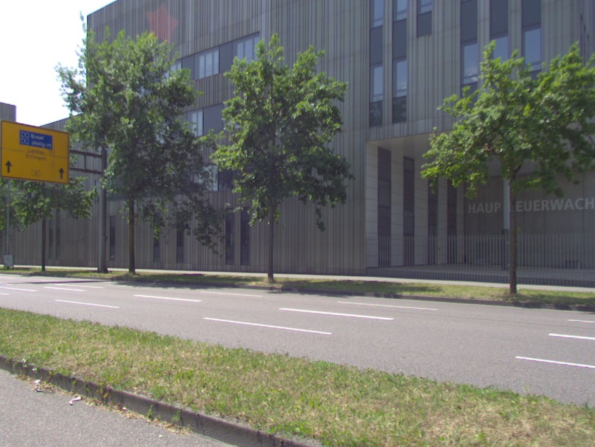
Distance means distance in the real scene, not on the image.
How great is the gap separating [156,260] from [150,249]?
1.04 meters

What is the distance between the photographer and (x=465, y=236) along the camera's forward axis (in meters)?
42.8

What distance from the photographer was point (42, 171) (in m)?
26.6

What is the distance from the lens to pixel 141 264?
37.9 m

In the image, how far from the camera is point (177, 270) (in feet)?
117

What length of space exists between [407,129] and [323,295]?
11343mm

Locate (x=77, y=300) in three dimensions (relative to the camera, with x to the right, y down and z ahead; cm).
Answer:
(-661, 225, 1447)

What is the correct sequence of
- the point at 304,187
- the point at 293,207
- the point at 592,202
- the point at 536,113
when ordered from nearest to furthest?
the point at 536,113 < the point at 304,187 < the point at 293,207 < the point at 592,202

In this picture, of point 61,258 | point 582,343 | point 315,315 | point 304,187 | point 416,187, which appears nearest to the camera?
point 582,343

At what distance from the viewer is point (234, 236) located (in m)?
32.8

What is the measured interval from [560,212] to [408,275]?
1898 centimetres

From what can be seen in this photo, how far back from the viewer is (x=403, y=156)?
3198 cm

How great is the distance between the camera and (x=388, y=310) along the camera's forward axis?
44.8 feet

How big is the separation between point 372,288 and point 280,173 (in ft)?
24.6

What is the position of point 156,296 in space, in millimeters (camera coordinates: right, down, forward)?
(-4924, 2455, 16998)

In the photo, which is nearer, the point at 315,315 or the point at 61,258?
the point at 315,315

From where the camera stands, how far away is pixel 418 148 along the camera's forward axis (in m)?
29.8

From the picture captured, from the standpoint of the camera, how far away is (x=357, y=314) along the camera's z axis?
12.4 meters

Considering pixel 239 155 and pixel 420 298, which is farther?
pixel 239 155

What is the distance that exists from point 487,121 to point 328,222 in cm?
1406

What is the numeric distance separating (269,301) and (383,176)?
1600 cm

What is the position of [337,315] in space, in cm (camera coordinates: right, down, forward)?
(90, 207, 1171)

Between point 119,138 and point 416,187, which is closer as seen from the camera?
point 119,138
